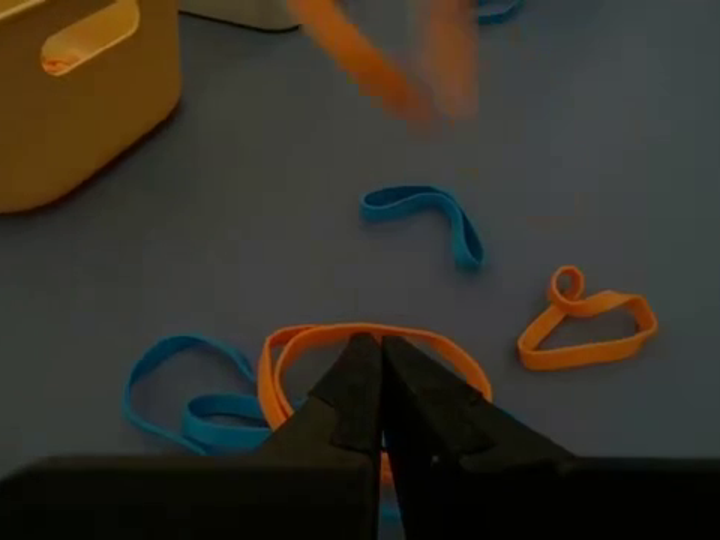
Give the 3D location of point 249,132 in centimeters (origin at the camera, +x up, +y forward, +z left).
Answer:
(6.9, 24.2, 5.6)

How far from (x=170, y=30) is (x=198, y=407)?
171 millimetres

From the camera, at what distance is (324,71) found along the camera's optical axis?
0.282m

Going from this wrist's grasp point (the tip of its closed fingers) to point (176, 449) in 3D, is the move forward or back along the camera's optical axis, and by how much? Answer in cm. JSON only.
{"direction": "forward", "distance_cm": 3.2}

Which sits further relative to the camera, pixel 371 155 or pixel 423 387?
pixel 371 155

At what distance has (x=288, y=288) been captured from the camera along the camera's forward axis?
0.183m

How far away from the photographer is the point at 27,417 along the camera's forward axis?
144mm

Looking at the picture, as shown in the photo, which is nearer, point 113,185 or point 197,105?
point 113,185

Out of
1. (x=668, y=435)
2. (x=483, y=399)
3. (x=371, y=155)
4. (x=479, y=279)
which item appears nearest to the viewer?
(x=483, y=399)

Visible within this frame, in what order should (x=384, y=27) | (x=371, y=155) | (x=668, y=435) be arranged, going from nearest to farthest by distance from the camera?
(x=668, y=435)
(x=371, y=155)
(x=384, y=27)

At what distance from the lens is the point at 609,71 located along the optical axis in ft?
0.991

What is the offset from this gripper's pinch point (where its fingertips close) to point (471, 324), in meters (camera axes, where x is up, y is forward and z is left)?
(0.000, 0.069, -0.035)

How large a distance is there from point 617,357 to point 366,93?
0.182 metres

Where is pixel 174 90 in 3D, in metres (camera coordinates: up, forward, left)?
(0.088, 0.234, 0.091)

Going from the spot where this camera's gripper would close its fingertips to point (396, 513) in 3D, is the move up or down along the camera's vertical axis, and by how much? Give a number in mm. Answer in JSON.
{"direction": "down", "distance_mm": 47}

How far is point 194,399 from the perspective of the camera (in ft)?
0.478

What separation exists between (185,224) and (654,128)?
0.247 meters

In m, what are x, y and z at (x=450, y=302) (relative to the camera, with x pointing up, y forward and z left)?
(-0.012, 0.185, -0.034)

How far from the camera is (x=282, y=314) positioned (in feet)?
0.576

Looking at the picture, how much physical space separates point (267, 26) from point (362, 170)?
14.2 cm

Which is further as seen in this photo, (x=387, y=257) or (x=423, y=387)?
(x=387, y=257)

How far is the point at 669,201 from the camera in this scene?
0.230 meters

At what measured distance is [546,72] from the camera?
0.973 ft

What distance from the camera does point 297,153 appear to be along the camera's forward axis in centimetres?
23.4

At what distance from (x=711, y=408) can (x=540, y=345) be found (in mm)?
57

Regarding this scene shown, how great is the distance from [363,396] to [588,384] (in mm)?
122

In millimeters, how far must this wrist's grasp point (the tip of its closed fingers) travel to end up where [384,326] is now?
56
